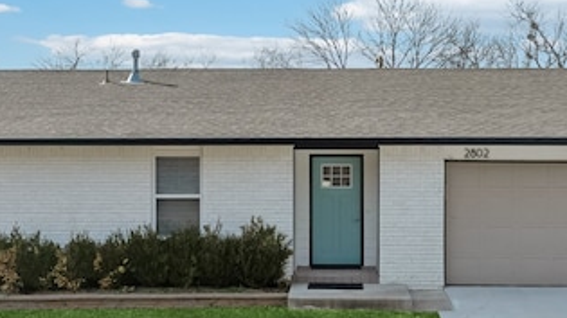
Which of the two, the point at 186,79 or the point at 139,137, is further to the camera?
the point at 186,79

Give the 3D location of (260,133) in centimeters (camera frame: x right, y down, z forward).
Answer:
(-34, -37, 1402)

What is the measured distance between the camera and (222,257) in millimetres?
13496

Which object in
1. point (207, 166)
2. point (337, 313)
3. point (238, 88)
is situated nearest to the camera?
point (337, 313)

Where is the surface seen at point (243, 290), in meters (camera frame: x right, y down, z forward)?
(-0.56, 1.85, 13.33)

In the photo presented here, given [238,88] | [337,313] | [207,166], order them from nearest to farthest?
[337,313], [207,166], [238,88]

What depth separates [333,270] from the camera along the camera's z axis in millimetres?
14910

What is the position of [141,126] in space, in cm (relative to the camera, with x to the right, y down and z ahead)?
(-216, -49, 1454)

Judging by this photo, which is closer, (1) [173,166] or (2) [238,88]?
(1) [173,166]

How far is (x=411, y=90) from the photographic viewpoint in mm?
16823

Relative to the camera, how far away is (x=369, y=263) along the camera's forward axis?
49.6 ft

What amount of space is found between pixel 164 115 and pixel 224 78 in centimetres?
329

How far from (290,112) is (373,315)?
440 cm

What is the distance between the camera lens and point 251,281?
13.4 metres

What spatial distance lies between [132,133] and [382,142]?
369 cm

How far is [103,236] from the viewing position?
14.4 meters

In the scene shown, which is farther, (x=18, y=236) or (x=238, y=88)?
(x=238, y=88)

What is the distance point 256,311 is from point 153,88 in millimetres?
6315

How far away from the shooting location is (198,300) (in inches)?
508

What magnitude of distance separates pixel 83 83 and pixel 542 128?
28.4ft

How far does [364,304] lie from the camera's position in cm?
1239

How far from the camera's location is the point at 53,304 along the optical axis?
12.9 metres

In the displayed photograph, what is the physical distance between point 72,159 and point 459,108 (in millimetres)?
6143
